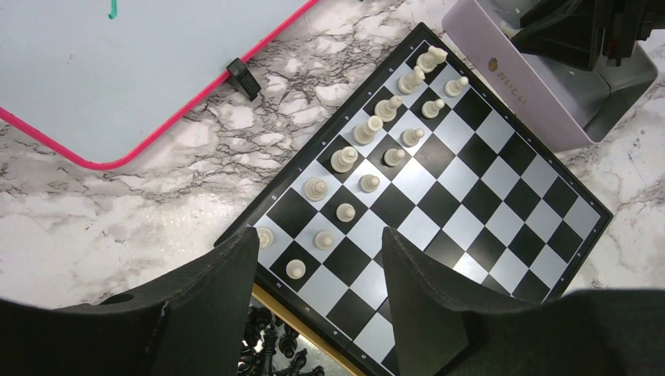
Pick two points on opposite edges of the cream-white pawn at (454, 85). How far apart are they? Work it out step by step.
True span ~ 2.2 cm
Endpoints: (446, 94), (464, 77)
Span in pixels = sqrt((464 - 446)**2 + (94 - 77)**2) = 25 px
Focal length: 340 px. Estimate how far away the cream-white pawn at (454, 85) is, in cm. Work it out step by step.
Depth = focal length * true span / span in pixels = 340 * 2.2 / 25 = 29.9 cm
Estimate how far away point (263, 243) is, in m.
0.279
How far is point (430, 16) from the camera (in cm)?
34.6
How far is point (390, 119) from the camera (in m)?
0.304
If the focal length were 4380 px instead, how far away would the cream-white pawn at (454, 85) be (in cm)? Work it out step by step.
Depth = focal length * true span / span in pixels = 4380 * 2.2 / 25 = 385.4 cm
